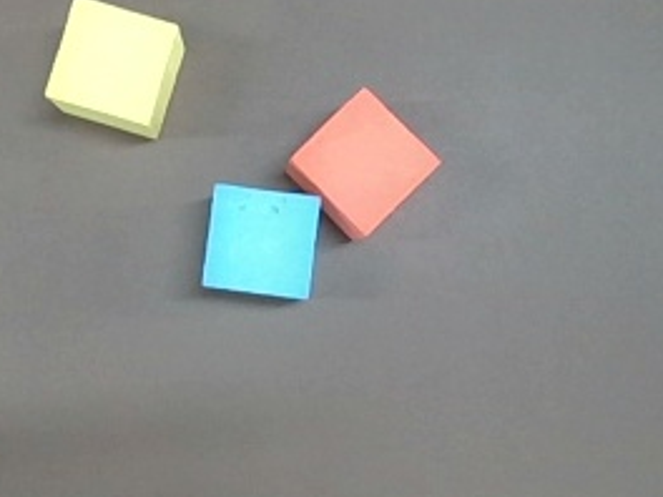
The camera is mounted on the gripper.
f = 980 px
Along the viewing direction, how far away is the spot at column 523, row 207?
A) 624 mm
B) 63 mm
C) 135 mm
D) 290 mm
A)
Depth to the spot at column 187, row 141, please.
A) 138 mm
B) 608 mm
C) 289 mm
B)
From the camera, how far is the spot at column 624, row 181?
A) 150 mm
B) 630 mm
C) 242 mm
D) 390 mm
B)
How far would I have to move to get from the spot at column 187, row 141 to the spot at column 523, row 207 in a straight line?
A) 213 mm
B) 133 mm
A)
Does the spot at column 485, row 485 fall at a range of less than 1000 mm from the camera?
A) No
B) Yes
B)
Could you check if the spot at column 300, row 131 is closer to the camera than 1000 mm?
A) Yes
B) No
A)
